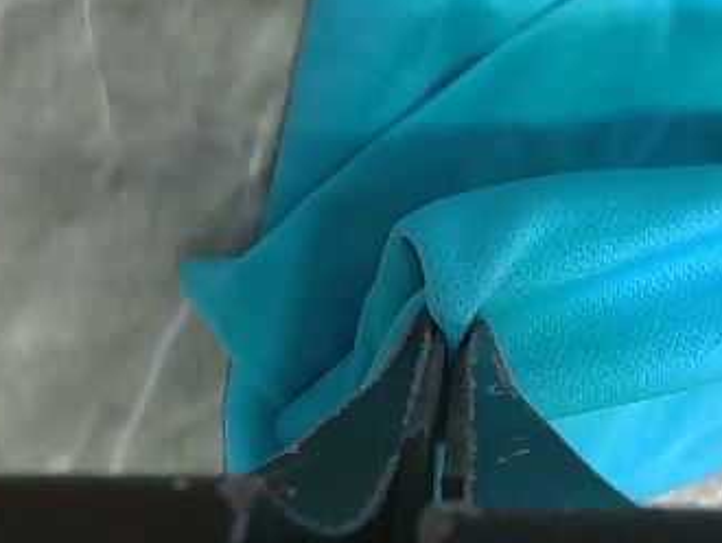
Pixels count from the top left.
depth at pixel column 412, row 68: 21 cm
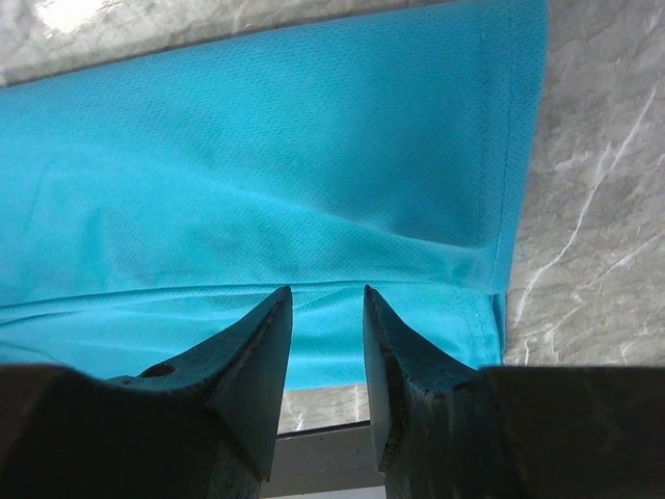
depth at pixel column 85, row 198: 18 cm
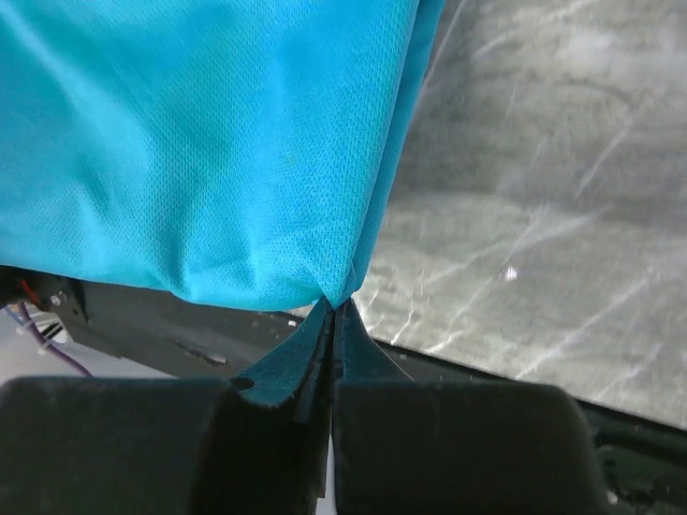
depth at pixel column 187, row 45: 17 cm
